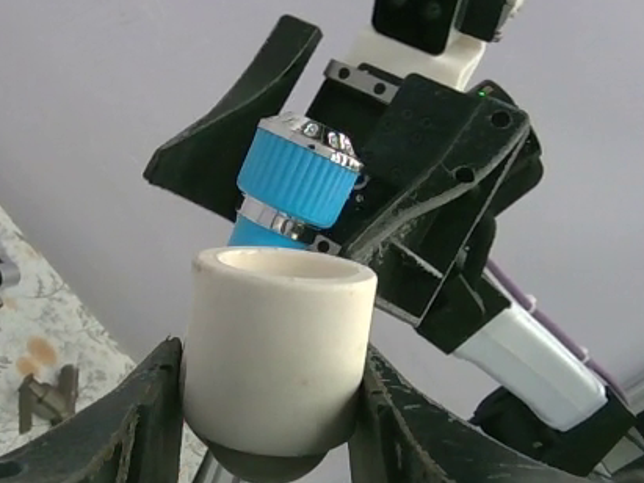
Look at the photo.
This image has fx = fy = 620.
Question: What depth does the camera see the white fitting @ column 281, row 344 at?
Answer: About 3.9 in from the camera.

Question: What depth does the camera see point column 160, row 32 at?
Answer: About 30.9 in from the camera.

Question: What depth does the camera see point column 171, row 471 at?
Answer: About 4.1 in from the camera.

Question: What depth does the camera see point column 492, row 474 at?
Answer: About 2.8 in from the camera.

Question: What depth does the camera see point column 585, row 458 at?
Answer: About 20.6 in from the camera.

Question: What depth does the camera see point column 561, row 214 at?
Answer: About 31.8 in from the camera.

